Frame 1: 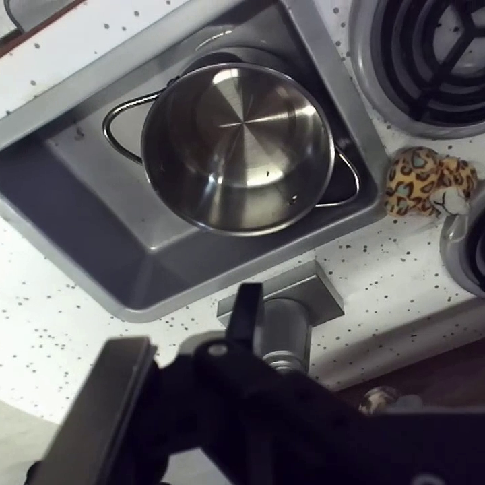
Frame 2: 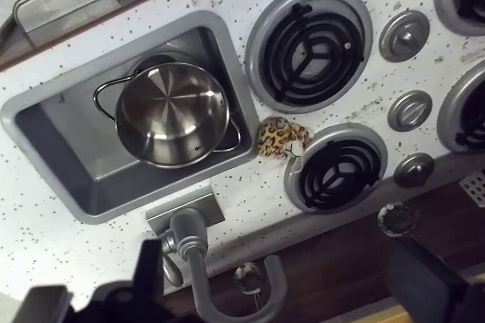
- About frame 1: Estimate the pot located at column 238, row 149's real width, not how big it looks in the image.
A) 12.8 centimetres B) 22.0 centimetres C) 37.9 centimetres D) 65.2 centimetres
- A) 12.8 centimetres
